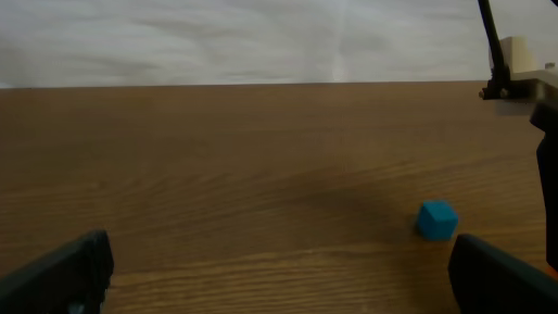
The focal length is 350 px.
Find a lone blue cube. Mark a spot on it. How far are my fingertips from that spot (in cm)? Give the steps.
Where the fingertips would meet: at (277, 255), depth ≈ 9.6 cm
Lone blue cube: at (436, 221), depth ≈ 33.2 cm
Ahead = object depth - fingertip depth = 33.2 - 9.6 = 23.6 cm
Right of the fingertips ≈ 15.1 cm
Down from the fingertips ≈ 5.5 cm
Straight-line distance = sqrt(ahead^2 + right^2 + down^2) = sqrt(23.6^2 + 15.1^2 + 5.5^2) = 28.6 cm
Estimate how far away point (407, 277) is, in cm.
30.4
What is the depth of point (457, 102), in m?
0.641
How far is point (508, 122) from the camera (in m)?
0.582
